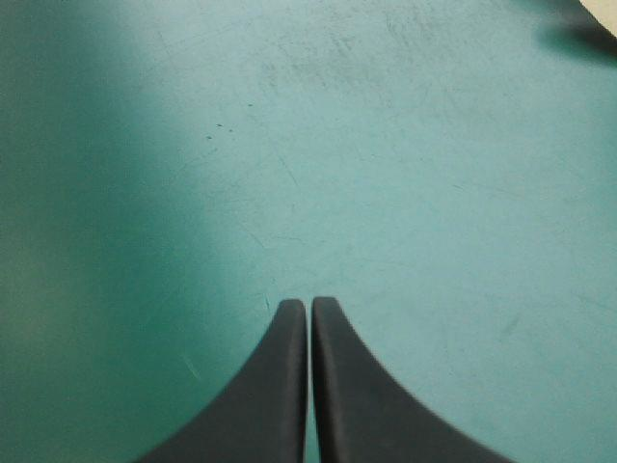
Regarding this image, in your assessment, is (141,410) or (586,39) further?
(586,39)

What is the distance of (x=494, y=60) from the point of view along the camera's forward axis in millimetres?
375

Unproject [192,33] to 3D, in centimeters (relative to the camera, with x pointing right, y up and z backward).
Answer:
(-9.4, 14.7, -40.2)

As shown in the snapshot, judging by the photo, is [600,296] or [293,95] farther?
[293,95]

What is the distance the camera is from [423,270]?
0.289 meters

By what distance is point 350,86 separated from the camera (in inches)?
14.44

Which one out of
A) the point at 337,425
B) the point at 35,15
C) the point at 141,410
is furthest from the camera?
the point at 35,15

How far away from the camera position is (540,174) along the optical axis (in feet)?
1.055

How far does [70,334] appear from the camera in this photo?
276 millimetres

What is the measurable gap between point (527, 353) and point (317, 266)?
126 mm

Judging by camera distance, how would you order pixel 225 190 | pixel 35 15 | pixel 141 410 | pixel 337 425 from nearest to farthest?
pixel 337 425, pixel 141 410, pixel 225 190, pixel 35 15

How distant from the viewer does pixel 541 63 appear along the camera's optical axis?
1.222ft

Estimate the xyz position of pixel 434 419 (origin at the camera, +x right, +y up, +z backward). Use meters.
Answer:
(0.018, -0.030, -0.068)

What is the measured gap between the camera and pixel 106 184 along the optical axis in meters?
0.327

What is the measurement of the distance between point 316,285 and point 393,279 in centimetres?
4.7

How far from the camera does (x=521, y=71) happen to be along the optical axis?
368 mm

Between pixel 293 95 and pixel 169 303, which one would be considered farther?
pixel 293 95

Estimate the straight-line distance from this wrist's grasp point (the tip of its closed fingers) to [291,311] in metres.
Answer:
0.016

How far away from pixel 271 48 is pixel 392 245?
19.7cm

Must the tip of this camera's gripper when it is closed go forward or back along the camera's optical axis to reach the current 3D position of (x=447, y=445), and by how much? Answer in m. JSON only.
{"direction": "back", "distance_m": 0.059}

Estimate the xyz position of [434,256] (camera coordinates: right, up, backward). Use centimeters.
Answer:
(8.0, -3.0, -29.4)

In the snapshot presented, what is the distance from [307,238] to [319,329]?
0.204m

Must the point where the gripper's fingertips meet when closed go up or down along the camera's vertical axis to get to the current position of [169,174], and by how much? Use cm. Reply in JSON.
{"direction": "up", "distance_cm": 5.5}

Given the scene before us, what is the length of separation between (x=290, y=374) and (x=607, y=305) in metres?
0.264

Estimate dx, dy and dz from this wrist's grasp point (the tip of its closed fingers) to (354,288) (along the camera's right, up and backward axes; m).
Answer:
(0.028, -0.017, -0.165)

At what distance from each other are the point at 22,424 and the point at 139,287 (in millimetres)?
89

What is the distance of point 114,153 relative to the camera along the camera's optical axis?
1.117 ft
